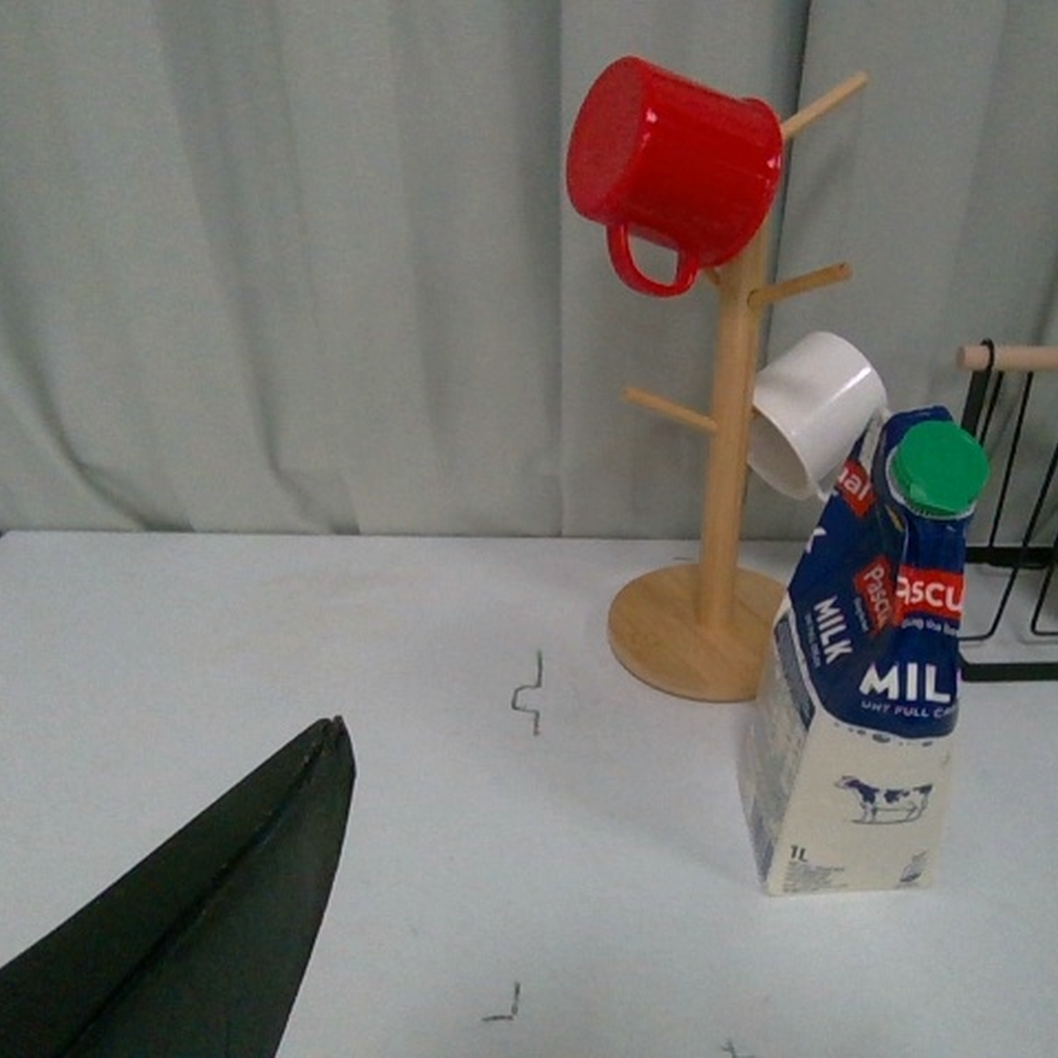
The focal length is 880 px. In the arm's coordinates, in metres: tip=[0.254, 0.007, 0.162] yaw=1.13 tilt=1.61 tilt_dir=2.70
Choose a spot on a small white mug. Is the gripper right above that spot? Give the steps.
Small white mug: at (818, 395)
Spot straight below the gripper: below the picture
Gap right in the picture ≈ 0.101 m
Gap up in the picture ≈ 0.356 m
Picture right, in the arm's axes = (cos(yaw), sin(yaw)) = (cos(1.13), sin(1.13)) = (0.427, 0.904)
Picture up, in the arm's axes = (-sin(yaw), cos(yaw)) = (-0.904, 0.427)
Move = gap right · picture right + gap up · picture up = 0.101 · (0.427, 0.904) + 0.356 · (-0.904, 0.427) = (-0.279, 0.243) m
New position = tip + move = (0.254, 0.007) + (-0.279, 0.243) = (-0.025, 0.250) m
Distance to move = √((-0.279)² + 0.243²) = 0.370 m
Lined up (within 0.02 m)? 0.370 ≥ 0.02, so no
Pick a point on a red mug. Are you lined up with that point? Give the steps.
Red mug: at (671, 159)
Spot straight below the gripper: below the picture
Gap right in the picture ≈ 0.013 m
Gap up in the picture ≈ 0.294 m
Picture right, in the arm's axes = (cos(yaw), sin(yaw)) = (cos(1.13), sin(1.13)) = (0.427, 0.904)
Picture up, in the arm's axes = (-sin(yaw), cos(yaw)) = (-0.904, 0.427)
Move = gap right · picture right + gap up · picture up = 0.013 · (0.427, 0.904) + 0.294 · (-0.904, 0.427) = (-0.260, 0.137) m
New position = tip + move = (0.254, 0.007) + (-0.260, 0.137) = (-0.006, 0.144) m
Distance to move = √((-0.260)² + 0.137²) = 0.294 m
Lined up (within 0.02 m)? 0.294 ≥ 0.02, so no
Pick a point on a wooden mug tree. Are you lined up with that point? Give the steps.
Wooden mug tree: at (691, 627)
Spot straight below the gripper: below the picture
Gap right in the picture ≈ 0.045 m
Gap up in the picture ≈ 0.354 m
Picture right, in the arm's axes = (cos(yaw), sin(yaw)) = (cos(1.13), sin(1.13)) = (0.427, 0.904)
Picture up, in the arm's axes = (-sin(yaw), cos(yaw)) = (-0.904, 0.427)
Move = gap right · picture right + gap up · picture up = 0.045 · (0.427, 0.904) + 0.354 · (-0.904, 0.427) = (-0.301, 0.192) m
New position = tip + move = (0.254, 0.007) + (-0.301, 0.192) = (-0.047, 0.199) m
Distance to move = √((-0.301)² + 0.192²) = 0.357 m
Lined up (within 0.02 m)? 0.357 ≥ 0.02, so no
